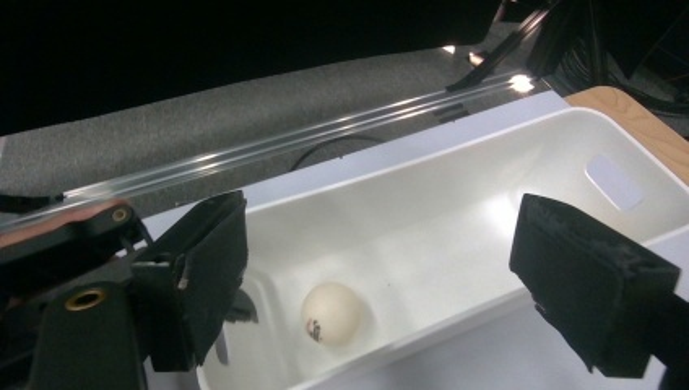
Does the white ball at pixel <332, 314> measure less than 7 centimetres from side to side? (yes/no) yes
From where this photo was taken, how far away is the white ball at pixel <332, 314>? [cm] 25.7
